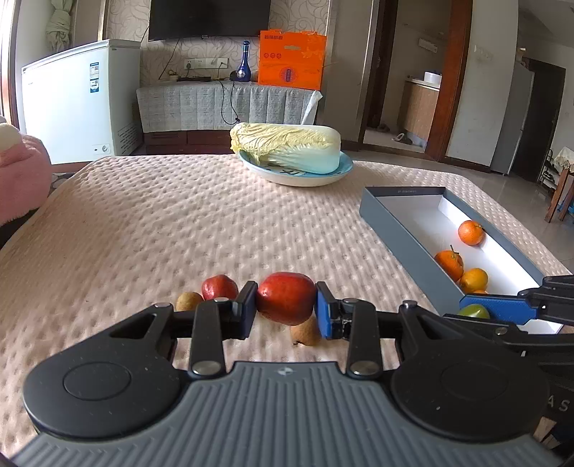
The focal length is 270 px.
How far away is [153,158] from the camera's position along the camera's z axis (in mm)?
493

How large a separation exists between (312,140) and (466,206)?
0.910 feet

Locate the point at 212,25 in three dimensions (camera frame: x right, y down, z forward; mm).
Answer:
(-545, -1477, 1520)

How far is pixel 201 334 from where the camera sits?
2.94 inches

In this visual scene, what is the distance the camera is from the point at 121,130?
1.480 m

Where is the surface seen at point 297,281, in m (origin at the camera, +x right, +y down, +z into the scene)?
(0.006, 0.029, 0.139)

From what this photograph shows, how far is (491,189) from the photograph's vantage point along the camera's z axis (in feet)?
6.984

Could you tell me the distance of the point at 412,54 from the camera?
2.790 metres

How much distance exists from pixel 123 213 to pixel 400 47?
3.794 meters

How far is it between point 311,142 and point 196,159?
227mm

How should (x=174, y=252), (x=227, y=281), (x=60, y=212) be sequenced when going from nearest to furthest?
1. (x=227, y=281)
2. (x=174, y=252)
3. (x=60, y=212)

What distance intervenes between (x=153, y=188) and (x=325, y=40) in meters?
1.511

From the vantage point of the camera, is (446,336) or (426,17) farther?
(426,17)

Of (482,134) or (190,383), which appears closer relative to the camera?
(190,383)

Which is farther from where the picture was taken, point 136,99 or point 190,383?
point 136,99

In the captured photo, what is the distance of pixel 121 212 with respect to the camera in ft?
1.040

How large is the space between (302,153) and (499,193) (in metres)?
2.750

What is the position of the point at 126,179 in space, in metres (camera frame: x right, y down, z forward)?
(-0.278, -0.080, 0.401)

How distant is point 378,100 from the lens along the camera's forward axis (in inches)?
124.19

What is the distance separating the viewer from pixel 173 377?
53 mm

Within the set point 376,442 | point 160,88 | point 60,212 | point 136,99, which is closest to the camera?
point 376,442

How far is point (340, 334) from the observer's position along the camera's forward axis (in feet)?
0.332

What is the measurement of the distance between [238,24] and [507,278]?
6.936 ft
